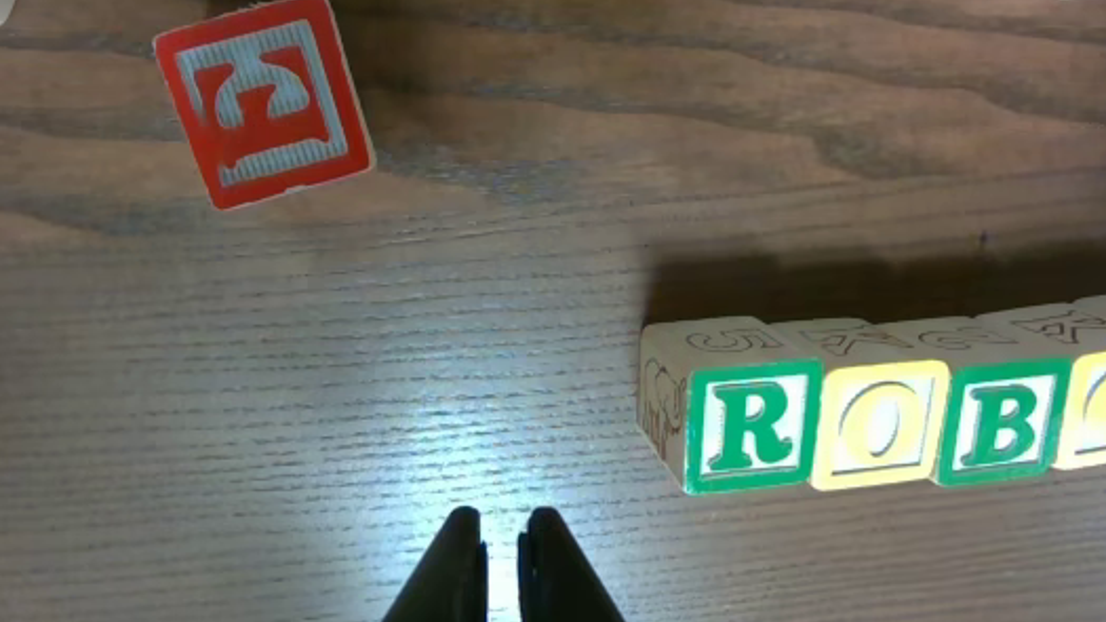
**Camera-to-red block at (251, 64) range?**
The red block at (251, 64) has a depth from the camera of 11.2 cm.

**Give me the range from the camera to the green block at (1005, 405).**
Relative to the camera, the green block at (1005, 405) sits at a depth of 15.2 cm.

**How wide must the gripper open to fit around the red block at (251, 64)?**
The red block at (251, 64) is roughly 2.9 cm across.

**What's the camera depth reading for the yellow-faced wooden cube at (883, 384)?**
From the lens, the yellow-faced wooden cube at (883, 384) is about 14.6 cm away.

